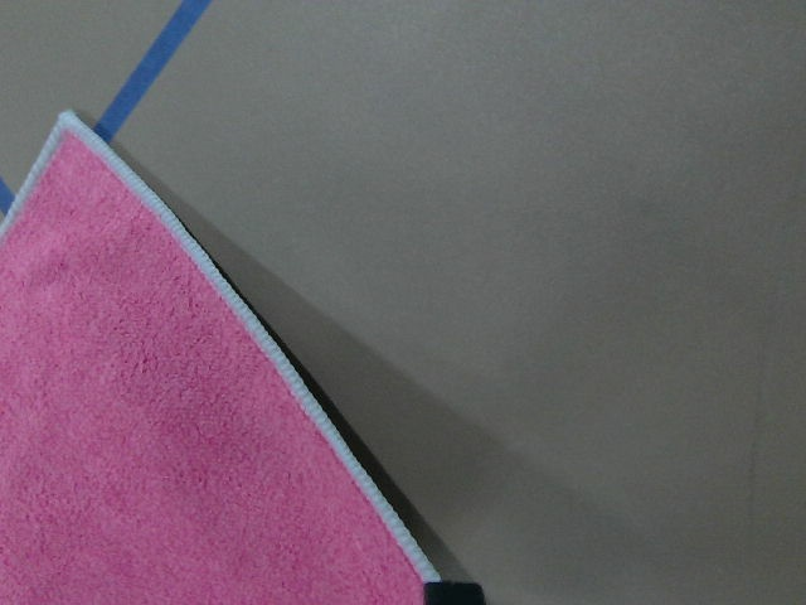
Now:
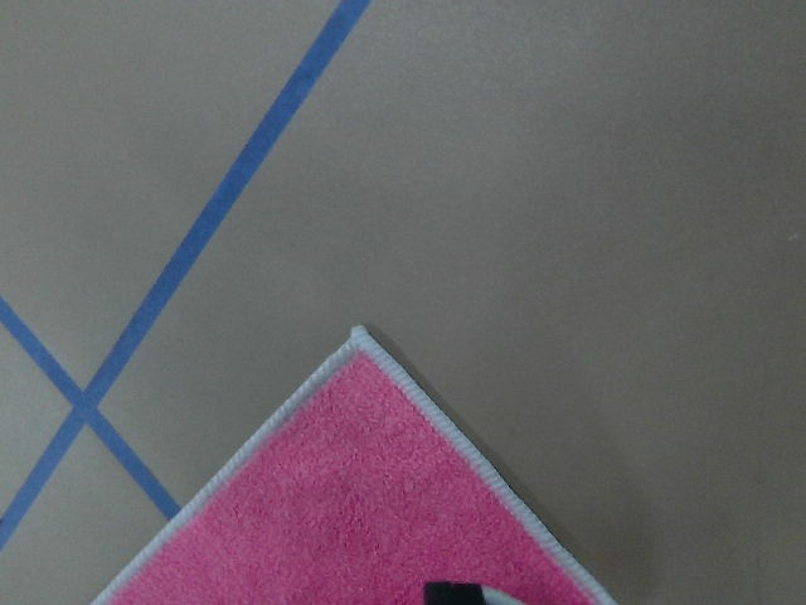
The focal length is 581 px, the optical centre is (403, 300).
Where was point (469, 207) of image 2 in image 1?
out of view
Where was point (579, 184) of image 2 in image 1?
out of view
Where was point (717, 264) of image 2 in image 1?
[758, 61]
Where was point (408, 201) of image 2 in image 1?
out of view
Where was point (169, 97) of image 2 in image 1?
out of view
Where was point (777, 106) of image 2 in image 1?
out of view
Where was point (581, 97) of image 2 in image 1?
out of view
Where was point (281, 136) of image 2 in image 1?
out of view
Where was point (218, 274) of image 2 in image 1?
[189, 83]
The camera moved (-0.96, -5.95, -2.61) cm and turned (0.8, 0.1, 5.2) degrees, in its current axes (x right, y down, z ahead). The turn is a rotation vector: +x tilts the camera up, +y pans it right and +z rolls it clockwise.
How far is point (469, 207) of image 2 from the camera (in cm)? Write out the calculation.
Same point in image 1: out of view, so can't triangulate
Estimated depth ≈ 20.8 cm
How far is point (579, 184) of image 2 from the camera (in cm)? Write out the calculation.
Same point in image 1: out of view, so can't triangulate
Estimated depth ≈ 19.6 cm
